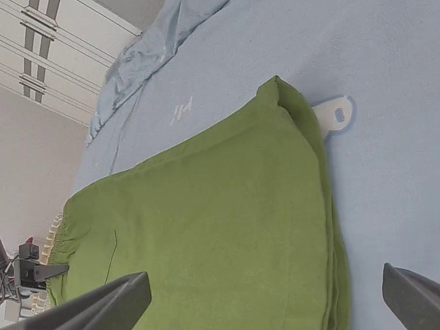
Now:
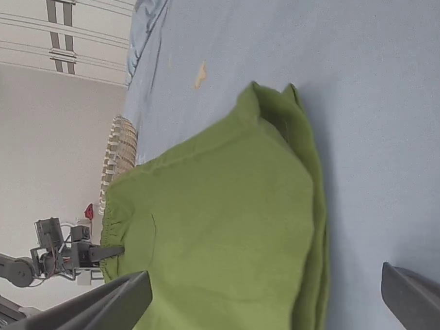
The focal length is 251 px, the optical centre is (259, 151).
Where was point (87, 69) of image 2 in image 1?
[54, 102]
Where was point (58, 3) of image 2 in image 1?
[37, 34]
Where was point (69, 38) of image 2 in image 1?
[41, 69]
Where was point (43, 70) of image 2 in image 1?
[11, 90]
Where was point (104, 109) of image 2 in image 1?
[64, 145]
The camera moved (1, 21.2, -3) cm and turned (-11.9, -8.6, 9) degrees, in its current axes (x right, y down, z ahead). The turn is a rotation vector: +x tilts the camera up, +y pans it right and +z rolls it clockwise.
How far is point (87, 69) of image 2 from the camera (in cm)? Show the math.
Same point in image 1: (54, 102)
Lens distortion: too large to triangulate
Depth by eye ≈ 202.8 cm
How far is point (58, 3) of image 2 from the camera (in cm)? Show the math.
Same point in image 1: (37, 34)
Lens distortion: too large to triangulate
Depth by eye ≈ 120.4 cm
